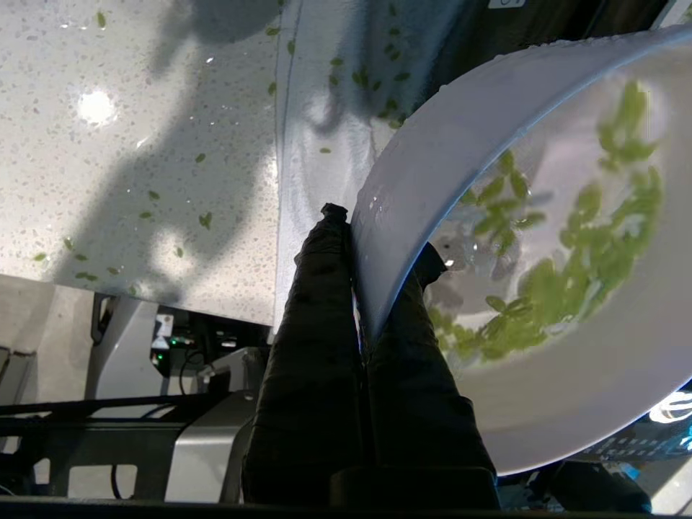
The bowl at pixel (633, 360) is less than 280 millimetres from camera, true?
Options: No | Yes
Yes
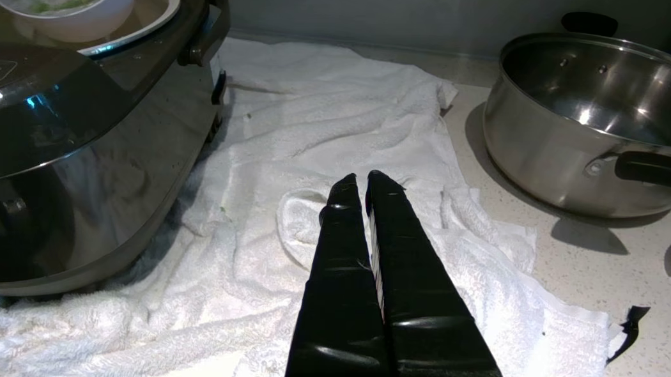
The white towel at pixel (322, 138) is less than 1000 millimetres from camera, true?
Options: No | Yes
Yes
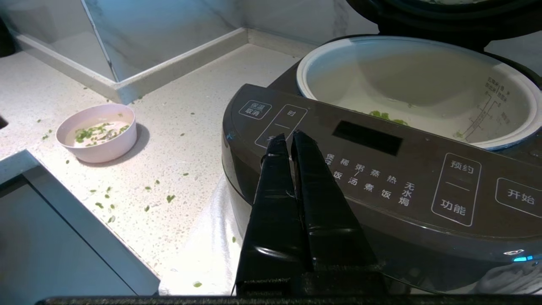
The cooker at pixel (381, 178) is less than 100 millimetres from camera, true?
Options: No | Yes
No
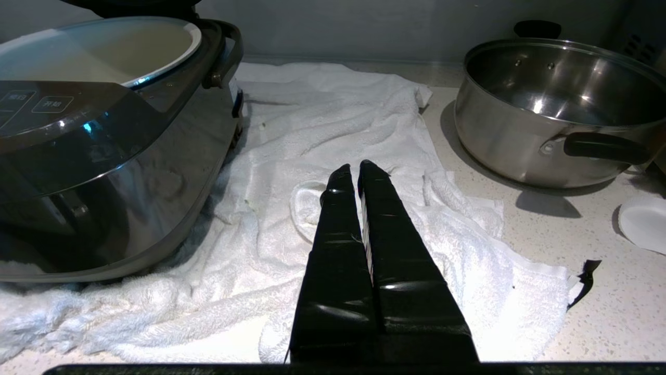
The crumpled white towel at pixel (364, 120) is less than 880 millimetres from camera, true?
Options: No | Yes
Yes
